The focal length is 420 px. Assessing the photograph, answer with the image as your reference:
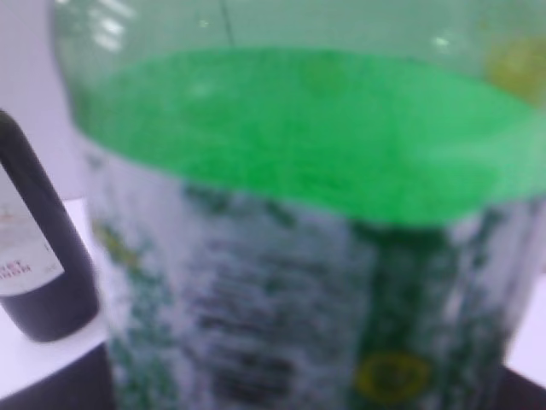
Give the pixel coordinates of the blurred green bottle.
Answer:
(299,231)

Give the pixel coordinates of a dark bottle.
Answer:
(38,255)

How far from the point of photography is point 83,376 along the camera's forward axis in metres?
0.07

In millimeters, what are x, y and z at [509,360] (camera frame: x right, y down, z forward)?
(130, 93, 236)

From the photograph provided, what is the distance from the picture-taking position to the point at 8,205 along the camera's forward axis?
0.791 ft

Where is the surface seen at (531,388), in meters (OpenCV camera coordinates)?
(0.041, 0.031, 0.068)

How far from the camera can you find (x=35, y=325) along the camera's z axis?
275 mm

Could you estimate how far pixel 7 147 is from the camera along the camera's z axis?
0.23 meters

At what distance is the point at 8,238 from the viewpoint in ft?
0.81

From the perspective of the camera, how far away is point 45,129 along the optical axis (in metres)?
0.43

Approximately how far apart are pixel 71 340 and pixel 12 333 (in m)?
0.04

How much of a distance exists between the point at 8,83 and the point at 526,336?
476 millimetres

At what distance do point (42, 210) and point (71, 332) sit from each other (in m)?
0.08

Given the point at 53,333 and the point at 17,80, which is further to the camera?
the point at 17,80

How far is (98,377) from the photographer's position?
0.07 metres

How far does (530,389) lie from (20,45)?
1.518 feet

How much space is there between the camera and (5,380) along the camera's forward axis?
24.7cm
